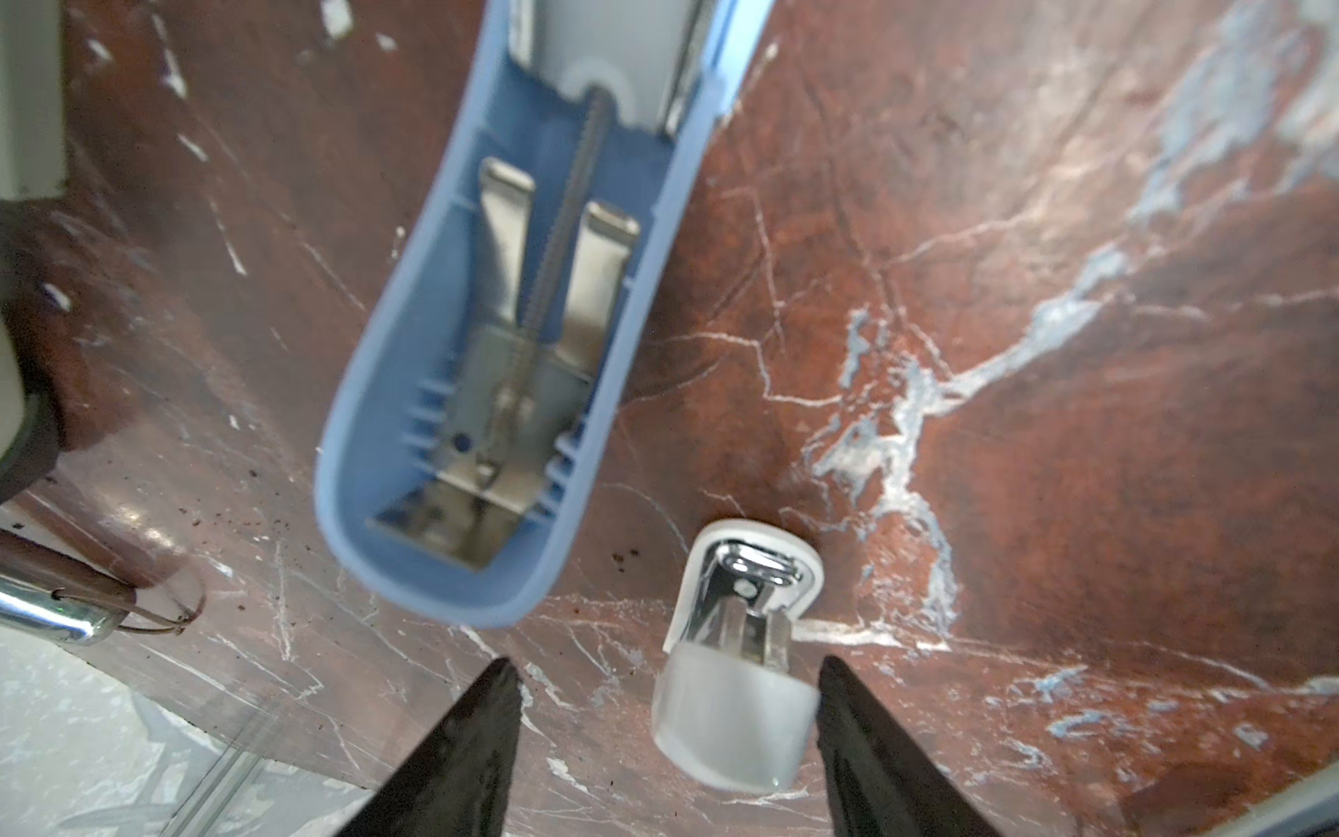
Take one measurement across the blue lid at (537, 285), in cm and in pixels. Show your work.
Physical size ~ 2.5 cm
Opposite edges: (410, 238), (644, 325)
Size in pixels = sqrt((644 - 410)**2 + (325 - 238)**2) = 250 px
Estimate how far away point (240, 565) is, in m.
0.18
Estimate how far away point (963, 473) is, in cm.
8.1
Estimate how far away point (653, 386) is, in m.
0.09
